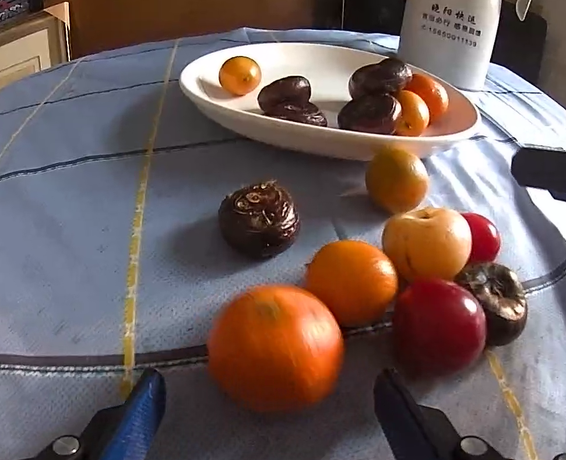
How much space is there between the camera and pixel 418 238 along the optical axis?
5.82 inches

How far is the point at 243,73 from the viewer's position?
0.289 metres

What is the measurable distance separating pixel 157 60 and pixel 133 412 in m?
0.471

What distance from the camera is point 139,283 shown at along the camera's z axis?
0.519 ft

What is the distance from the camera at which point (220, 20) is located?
100.3cm

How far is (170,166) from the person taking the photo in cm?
23.2

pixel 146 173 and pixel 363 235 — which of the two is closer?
pixel 363 235

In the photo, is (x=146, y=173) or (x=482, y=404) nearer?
(x=482, y=404)

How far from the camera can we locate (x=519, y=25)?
1.068 metres

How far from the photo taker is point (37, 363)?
0.398ft

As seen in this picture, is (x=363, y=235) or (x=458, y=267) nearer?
(x=458, y=267)

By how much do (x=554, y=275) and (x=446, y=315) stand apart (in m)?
0.132

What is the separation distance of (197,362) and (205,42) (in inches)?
20.11

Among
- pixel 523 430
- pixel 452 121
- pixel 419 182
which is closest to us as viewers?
pixel 523 430

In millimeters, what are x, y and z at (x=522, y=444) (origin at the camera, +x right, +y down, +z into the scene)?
(103, 84, 105)

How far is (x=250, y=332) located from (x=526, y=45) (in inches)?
66.35

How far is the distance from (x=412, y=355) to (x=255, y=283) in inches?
3.05

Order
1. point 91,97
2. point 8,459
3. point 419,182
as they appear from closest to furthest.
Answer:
point 8,459, point 419,182, point 91,97

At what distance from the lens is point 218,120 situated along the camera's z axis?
0.761ft

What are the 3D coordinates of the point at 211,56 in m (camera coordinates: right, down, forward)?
(-0.067, -0.174, 0.322)

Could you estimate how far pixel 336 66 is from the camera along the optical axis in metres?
0.380

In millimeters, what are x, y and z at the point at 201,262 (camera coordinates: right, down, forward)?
(-39, 15, 170)

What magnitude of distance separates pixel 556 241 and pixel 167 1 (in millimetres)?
1157
